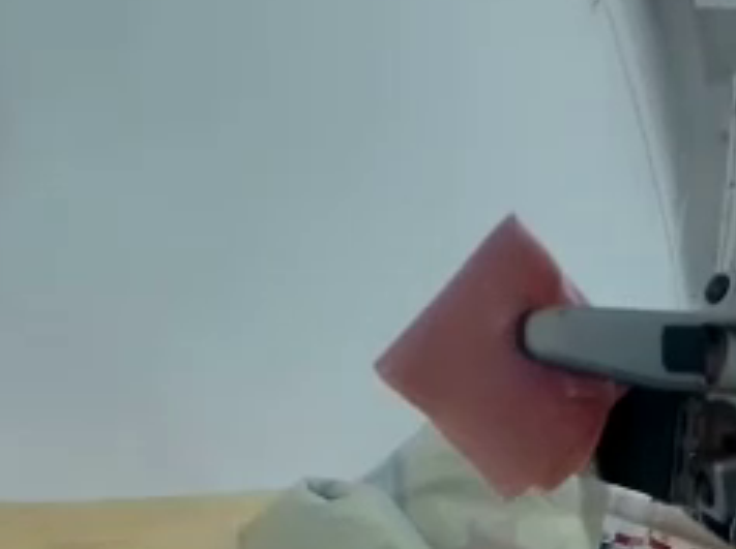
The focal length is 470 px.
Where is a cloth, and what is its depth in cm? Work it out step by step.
Location: (492, 364)
Endpoints: (441, 292), (597, 439)
Apparent size = sqrt((597 - 441)^2 + (439 - 292)^2) = 214 px
Actual size ≈ 10.1 cm
Depth = focal length * actual size / apparent size = 470 * 10.1 / 214 = 22.2 cm
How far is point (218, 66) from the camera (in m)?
0.402
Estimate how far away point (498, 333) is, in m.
0.210
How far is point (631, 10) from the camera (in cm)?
144.1
